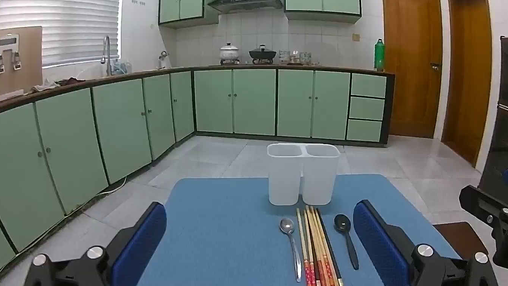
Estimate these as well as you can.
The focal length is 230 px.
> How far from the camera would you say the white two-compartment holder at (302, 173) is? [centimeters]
About 46.9 centimeters.
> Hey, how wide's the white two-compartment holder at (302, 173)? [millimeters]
It measures about 142 millimeters.
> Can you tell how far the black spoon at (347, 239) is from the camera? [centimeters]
It's roughly 36.8 centimeters from the lens.
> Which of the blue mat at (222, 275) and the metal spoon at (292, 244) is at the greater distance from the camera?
The more distant is the metal spoon.
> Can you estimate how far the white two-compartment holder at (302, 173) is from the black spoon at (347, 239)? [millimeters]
Roughly 165 millimeters in a straight line.
